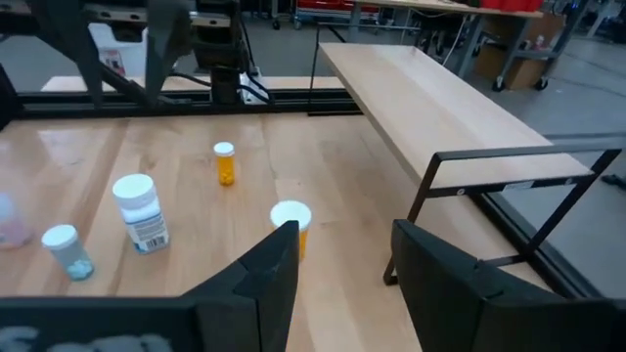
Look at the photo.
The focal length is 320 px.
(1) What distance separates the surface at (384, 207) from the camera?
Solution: about 46 cm
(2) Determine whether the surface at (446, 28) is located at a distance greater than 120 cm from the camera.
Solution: yes
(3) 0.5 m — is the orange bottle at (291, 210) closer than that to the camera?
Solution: yes
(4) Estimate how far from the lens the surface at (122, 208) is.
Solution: about 32 cm
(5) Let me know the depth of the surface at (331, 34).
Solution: about 402 cm
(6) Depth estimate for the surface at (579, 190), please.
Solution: about 33 cm
